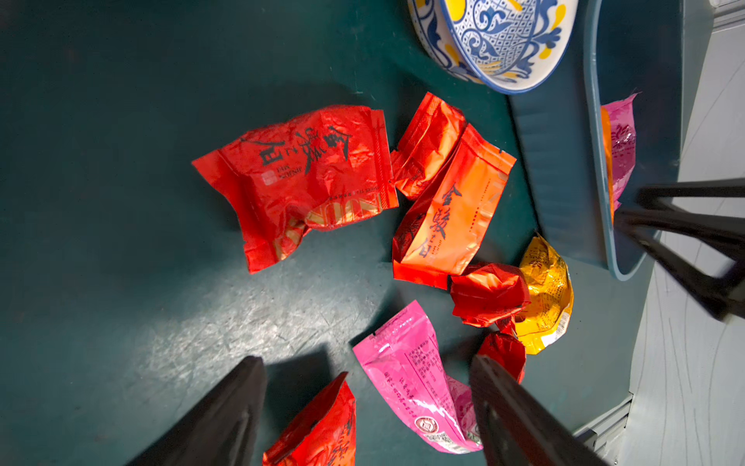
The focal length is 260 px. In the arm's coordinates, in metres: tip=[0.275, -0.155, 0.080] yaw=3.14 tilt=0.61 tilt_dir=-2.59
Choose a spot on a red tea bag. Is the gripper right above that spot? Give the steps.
Red tea bag: pixel (304, 175)
Where the gripper would land: (308, 300)
Error right in the picture ≈ -0.007 m
Error up in the picture ≈ 0.068 m
Picture right, in the arm's axes = (cos(yaw), sin(yaw)) = (cos(3.14), sin(3.14)) = (-1.000, 0.002)
Picture up, in the arm's axes = (-sin(yaw), cos(yaw)) = (-0.002, -1.000)
Move = error right * picture right + error up * picture up = -0.007 * (-1.000, 0.002) + 0.068 * (-0.002, -1.000) = (0.007, -0.068) m
New position = tip + move = (0.275, -0.155) + (0.007, -0.068) = (0.282, -0.223) m
Length of the move = sqrt(0.007^2 + (-0.068)^2) = 0.068 m
Lined up (within 0.02 m)? 0.068 >= 0.02, so no
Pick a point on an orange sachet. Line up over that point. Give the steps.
Orange sachet: pixel (440, 232)
Where the gripper would land: (308, 300)
Error right in the picture ≈ 0.077 m
Error up in the picture ≈ 0.036 m
Picture right, in the arm's axes = (cos(yaw), sin(yaw)) = (cos(3.14), sin(3.14)) = (-1.000, 0.002)
Picture up, in the arm's axes = (-sin(yaw), cos(yaw)) = (-0.002, -1.000)
Move = error right * picture right + error up * picture up = 0.077 * (-1.000, 0.002) + 0.036 * (-0.002, -1.000) = (-0.077, -0.036) m
New position = tip + move = (0.275, -0.155) + (-0.077, -0.036) = (0.198, -0.191) m
Length of the move = sqrt((-0.077)^2 + (-0.036)^2) = 0.085 m
Lined up already (within 0.02 m)? 0.085 >= 0.02, so no
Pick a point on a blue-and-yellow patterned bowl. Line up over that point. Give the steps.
Blue-and-yellow patterned bowl: pixel (498, 42)
Where the gripper would land: (308, 300)
Error right in the picture ≈ 0.129 m
Error up in the picture ≈ 0.150 m
Picture right, in the arm's axes = (cos(yaw), sin(yaw)) = (cos(3.14), sin(3.14)) = (-1.000, 0.002)
Picture up, in the arm's axes = (-sin(yaw), cos(yaw)) = (-0.002, -1.000)
Move = error right * picture right + error up * picture up = 0.129 * (-1.000, 0.002) + 0.150 * (-0.002, -1.000) = (-0.129, -0.150) m
New position = tip + move = (0.275, -0.155) + (-0.129, -0.150) = (0.146, -0.305) m
Length of the move = sqrt((-0.129)^2 + (-0.150)^2) = 0.198 m
Lined up already (within 0.02 m)? 0.198 >= 0.02, so no
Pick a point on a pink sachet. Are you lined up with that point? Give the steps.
Pink sachet: pixel (428, 399)
Where the gripper would land: (308, 300)
Error right in the picture ≈ 0.066 m
Error up in the picture ≈ -0.067 m
Picture right, in the arm's axes = (cos(yaw), sin(yaw)) = (cos(3.14), sin(3.14)) = (-1.000, 0.002)
Picture up, in the arm's axes = (-sin(yaw), cos(yaw)) = (-0.002, -1.000)
Move = error right * picture right + error up * picture up = 0.066 * (-1.000, 0.002) + (-0.067) * (-0.002, -1.000) = (-0.066, 0.067) m
New position = tip + move = (0.275, -0.155) + (-0.066, 0.067) = (0.209, -0.088) m
Length of the move = sqrt((-0.066)^2 + 0.067^2) = 0.094 m
Lined up (within 0.02 m)? 0.094 >= 0.02, so no
